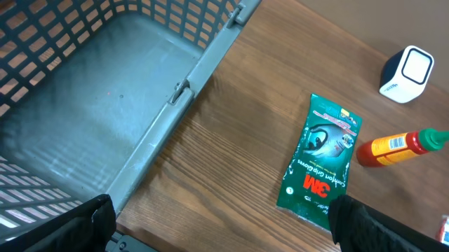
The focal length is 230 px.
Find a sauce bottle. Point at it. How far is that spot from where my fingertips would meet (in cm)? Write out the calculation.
Where the fingertips would meet: pixel (223, 206), depth ≈ 9.5 cm
Sauce bottle: pixel (389, 150), depth ≈ 45.6 cm
Ahead = object depth − fingertip depth = 45.6 − 9.5 = 36.1 cm
Right of the fingertips ≈ 33.2 cm
Down from the fingertips ≈ 1.4 cm
Straight-line distance = √(ahead² + right² + down²) = √(36.1² + 33.2² + 1.4²) = 49.1 cm
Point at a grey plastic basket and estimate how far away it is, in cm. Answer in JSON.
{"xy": [109, 61], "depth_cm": 45.0}
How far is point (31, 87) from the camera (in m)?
0.386
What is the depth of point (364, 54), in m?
0.666
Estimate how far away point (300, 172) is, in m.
0.469
